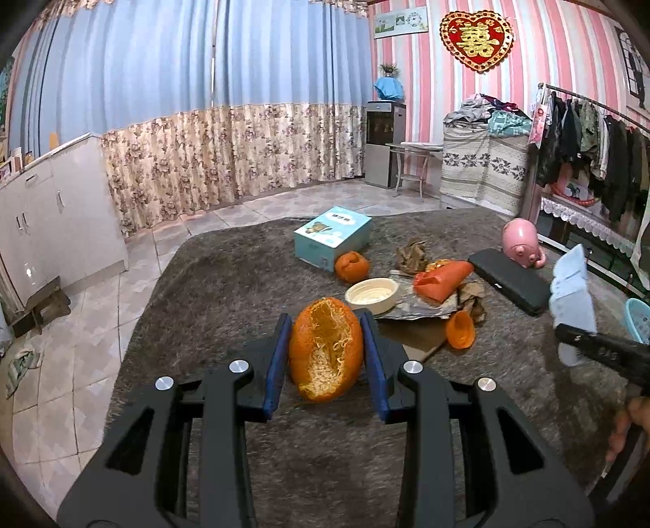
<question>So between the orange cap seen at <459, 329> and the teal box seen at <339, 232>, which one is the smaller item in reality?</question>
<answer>orange cap</answer>
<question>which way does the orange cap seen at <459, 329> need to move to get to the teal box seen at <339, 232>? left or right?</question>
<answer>left</answer>
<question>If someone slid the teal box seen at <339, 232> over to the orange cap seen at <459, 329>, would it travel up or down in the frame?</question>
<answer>down</answer>
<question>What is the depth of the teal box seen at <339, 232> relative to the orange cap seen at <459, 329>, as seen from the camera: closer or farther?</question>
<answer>farther</answer>
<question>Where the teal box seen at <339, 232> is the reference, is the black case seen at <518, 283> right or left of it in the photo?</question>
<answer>right</answer>
